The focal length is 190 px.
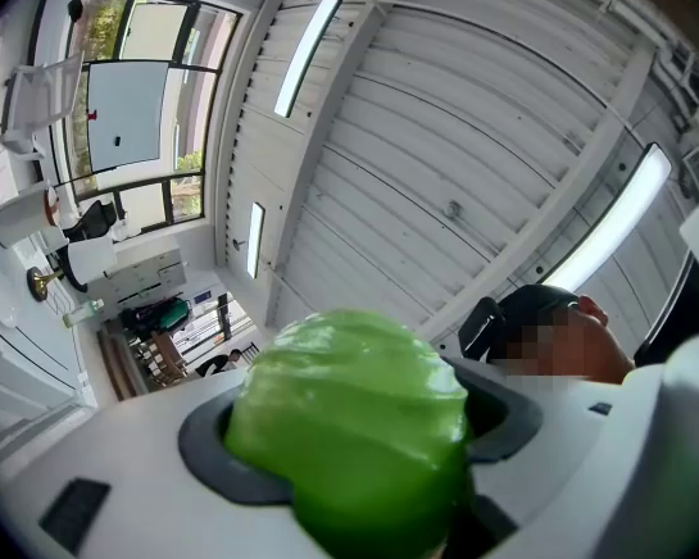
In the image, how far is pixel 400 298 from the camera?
182.7cm

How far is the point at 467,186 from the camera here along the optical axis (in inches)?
45.30

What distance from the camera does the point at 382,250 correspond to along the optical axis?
1729mm

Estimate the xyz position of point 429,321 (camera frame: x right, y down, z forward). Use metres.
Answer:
(0.734, 0.393, 1.706)

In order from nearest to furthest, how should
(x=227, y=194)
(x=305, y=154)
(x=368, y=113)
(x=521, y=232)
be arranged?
(x=521, y=232) < (x=368, y=113) < (x=305, y=154) < (x=227, y=194)

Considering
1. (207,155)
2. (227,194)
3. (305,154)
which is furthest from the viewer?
(227,194)

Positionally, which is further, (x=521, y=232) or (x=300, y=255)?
(x=300, y=255)

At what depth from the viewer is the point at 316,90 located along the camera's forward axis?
136.0 cm

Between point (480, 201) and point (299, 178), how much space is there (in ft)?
5.316

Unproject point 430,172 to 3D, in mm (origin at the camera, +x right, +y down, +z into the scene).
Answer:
(595, -794, 1252)

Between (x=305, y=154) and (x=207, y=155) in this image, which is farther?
(x=207, y=155)

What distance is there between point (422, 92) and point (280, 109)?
1.140 metres

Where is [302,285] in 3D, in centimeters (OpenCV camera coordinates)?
(-63.9, 8.0, 259.1)

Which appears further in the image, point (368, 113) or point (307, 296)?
point (307, 296)

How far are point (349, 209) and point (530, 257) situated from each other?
5.048 feet

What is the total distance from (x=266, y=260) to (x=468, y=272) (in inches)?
102.32

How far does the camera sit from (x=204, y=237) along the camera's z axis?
8.875ft

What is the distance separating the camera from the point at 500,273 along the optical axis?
1.150 m

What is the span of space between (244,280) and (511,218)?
387.9 cm

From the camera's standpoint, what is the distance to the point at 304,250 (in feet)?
7.543

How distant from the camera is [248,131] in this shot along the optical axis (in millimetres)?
2010

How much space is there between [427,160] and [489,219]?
0.625m

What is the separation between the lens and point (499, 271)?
1.150m
